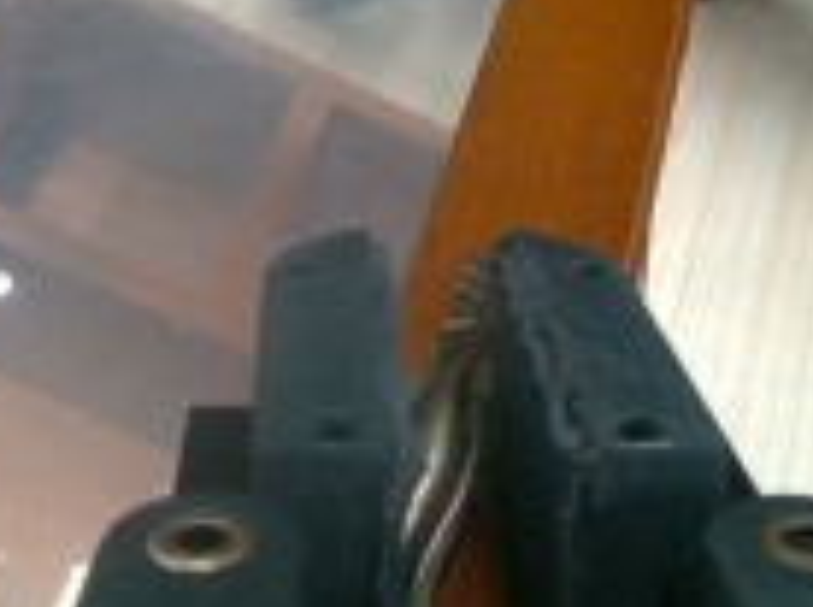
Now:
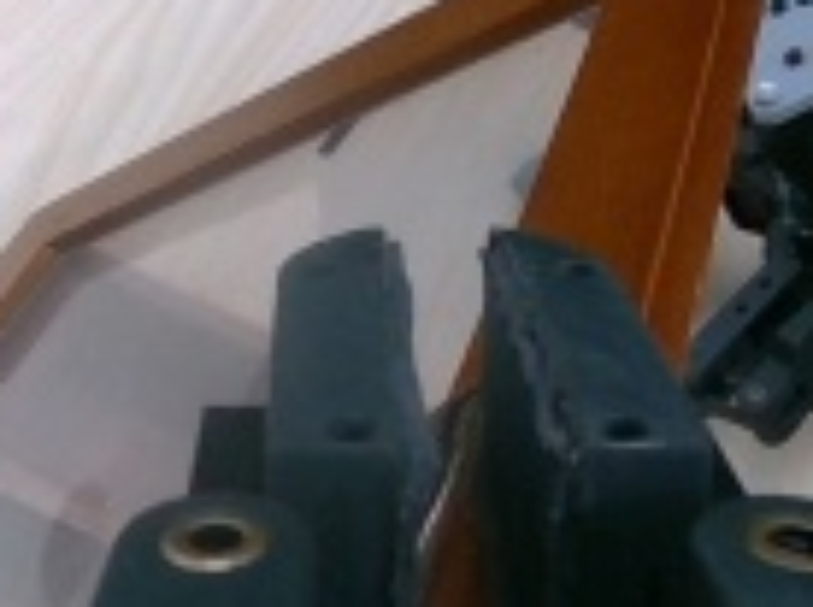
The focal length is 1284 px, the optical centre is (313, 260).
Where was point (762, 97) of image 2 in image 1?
out of view
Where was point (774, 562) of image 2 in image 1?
on the gripper
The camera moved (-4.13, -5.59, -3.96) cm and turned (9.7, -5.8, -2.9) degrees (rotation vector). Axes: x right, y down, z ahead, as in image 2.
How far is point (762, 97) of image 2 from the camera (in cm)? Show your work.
Same point in image 1: out of view, so can't triangulate
Depth ~ 32.7 cm
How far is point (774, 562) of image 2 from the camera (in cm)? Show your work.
Same point in image 1: it moves with the camera, so can't triangulate
Depth ~ 7.0 cm
